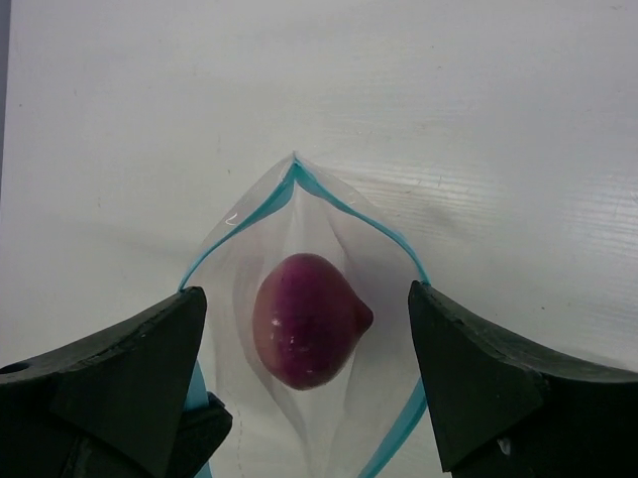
(1) Guess how far the point at (x=513, y=378) is from the lens. Measure in cm.
Solution: 7.0 cm
(2) Along the viewing direction, how far away is the point at (x=221, y=366) (cm)?
Solution: 35.4 cm
(3) Which one is closer up, the point at (x=59, y=453) or the point at (x=458, y=52)?
Solution: the point at (x=59, y=453)
